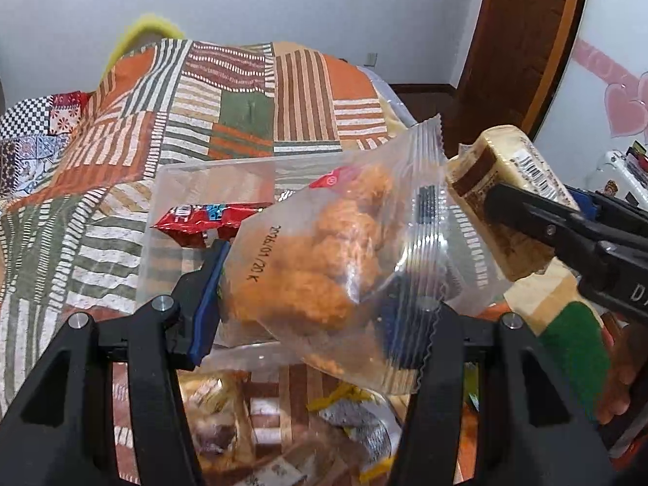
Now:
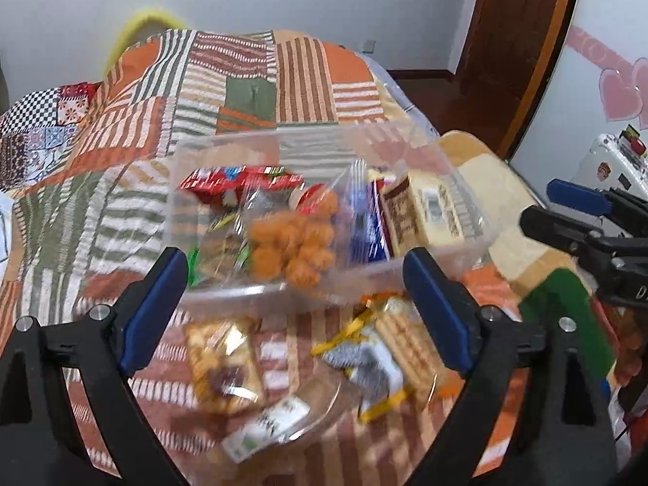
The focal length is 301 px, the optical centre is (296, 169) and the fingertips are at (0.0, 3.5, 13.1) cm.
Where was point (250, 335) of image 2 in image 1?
[238, 391]
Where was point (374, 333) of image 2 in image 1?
[377, 393]
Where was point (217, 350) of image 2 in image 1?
[201, 407]
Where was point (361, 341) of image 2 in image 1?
[362, 400]
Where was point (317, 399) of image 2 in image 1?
[312, 461]
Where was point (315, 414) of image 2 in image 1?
[309, 478]
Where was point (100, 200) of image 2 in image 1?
[78, 227]
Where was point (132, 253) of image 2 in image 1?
[111, 288]
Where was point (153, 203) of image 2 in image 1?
[135, 233]
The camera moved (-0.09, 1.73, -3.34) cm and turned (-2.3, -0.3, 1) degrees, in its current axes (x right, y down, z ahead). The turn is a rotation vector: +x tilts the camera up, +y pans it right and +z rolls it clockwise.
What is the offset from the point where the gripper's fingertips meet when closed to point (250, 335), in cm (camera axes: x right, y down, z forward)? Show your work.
In image 1: (238, 391)
Lens distortion: too large to triangulate
Estimated depth ≈ 19.0 cm
Right of the camera ≈ -3.3 cm
Down from the camera ≈ 11.9 cm
From the fingertips = (right, down, depth) − fingertips = (-3.3, 11.9, 19.0) − (0.0, 3.5, 13.1) = (-3.3, 8.4, 5.9) cm
Between the fingers? no
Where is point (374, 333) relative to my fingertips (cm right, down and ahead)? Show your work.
In image 1: (377, 393)
Lens distortion: too large to triangulate
Estimated depth ≈ 19.1 cm
Right of the camera ≈ 5.7 cm
Down from the camera ≈ 12.0 cm
From the fingertips = (right, down, depth) − fingertips = (5.7, 12.0, 19.1) − (0.0, 3.5, 13.1) = (5.7, 8.5, 6.0) cm
Between the fingers? no
